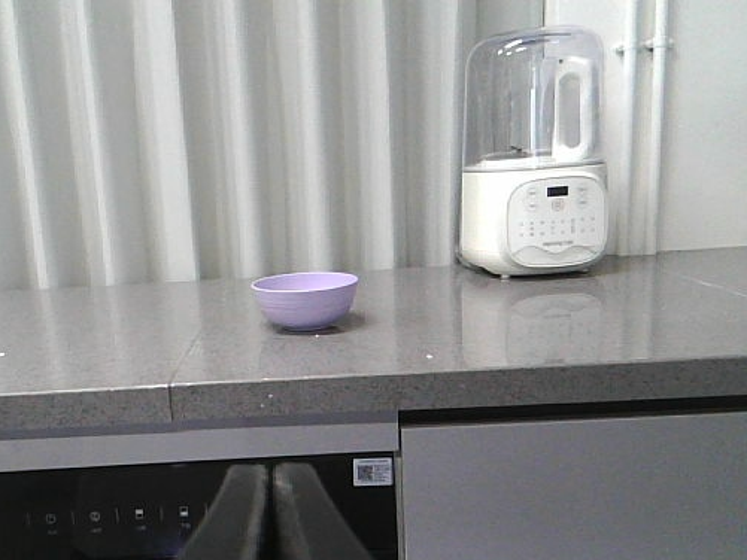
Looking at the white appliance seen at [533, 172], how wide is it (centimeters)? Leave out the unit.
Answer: 21.3
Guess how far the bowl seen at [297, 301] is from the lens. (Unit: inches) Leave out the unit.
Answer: 33.6
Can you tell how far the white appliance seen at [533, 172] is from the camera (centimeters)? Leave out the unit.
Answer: 108.2
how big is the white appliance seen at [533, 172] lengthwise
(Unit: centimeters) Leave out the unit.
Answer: 35.4
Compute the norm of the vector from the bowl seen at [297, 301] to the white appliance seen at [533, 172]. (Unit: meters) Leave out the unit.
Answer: 0.462
